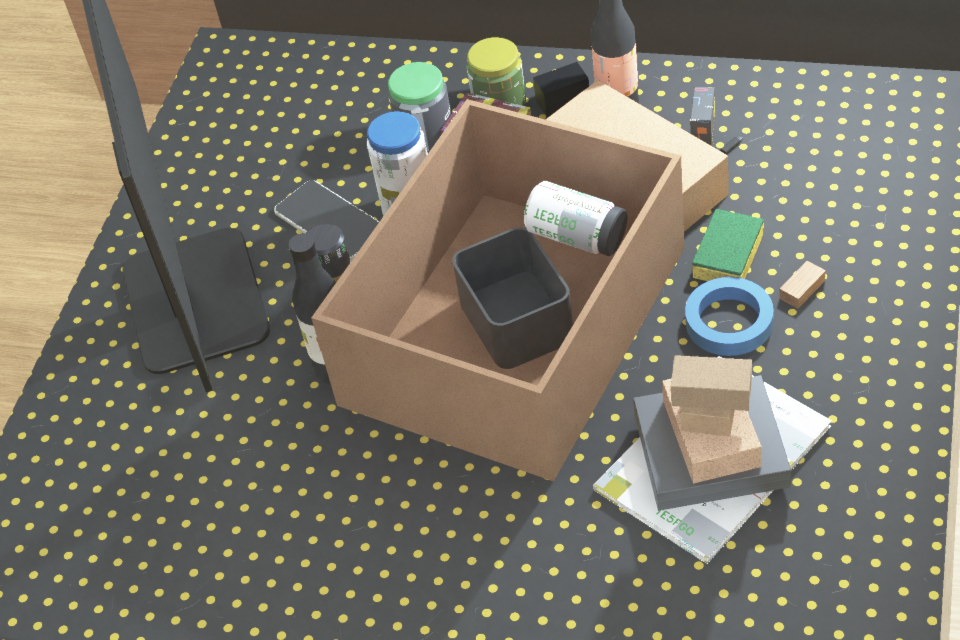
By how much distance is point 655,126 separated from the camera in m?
2.269

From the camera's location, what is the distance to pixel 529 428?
1942 millimetres

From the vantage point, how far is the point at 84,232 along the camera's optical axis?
10.965 feet

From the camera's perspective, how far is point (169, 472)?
2.080 m

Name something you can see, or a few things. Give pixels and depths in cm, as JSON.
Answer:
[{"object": "jar", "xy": [421, 97], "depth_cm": 231.1}, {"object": "box", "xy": [711, 383], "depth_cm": 187.2}]

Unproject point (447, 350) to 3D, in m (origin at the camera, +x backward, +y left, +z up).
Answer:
(-2.150, 0.041, -0.039)

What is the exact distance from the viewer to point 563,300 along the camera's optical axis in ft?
6.792

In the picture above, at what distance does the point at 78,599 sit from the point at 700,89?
1.043 meters

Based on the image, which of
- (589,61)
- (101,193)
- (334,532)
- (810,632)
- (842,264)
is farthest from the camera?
(101,193)

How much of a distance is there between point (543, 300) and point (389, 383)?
271 millimetres

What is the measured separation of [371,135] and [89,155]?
56.91 inches

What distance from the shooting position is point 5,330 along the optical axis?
319.6 centimetres

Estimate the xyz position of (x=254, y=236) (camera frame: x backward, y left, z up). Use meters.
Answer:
(-2.326, 0.310, 0.115)

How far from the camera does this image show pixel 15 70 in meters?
3.694

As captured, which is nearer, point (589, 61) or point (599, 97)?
point (599, 97)

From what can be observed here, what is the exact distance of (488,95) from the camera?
238.0 cm

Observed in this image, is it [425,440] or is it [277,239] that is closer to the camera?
[425,440]

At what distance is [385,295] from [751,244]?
47.3 centimetres
